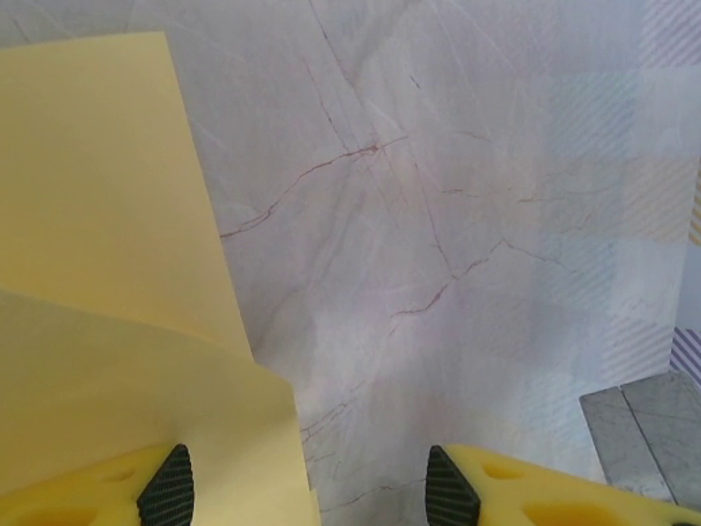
right of the claw: the metal rail at <670, 433>? Answer yes or no.
yes

right of the claw: the paper at <39, 284>? Answer yes or no.
no

At what distance from the camera does the metal rail at <670, 433> appear, in centimetres? Roughly is fine.
~11 centimetres

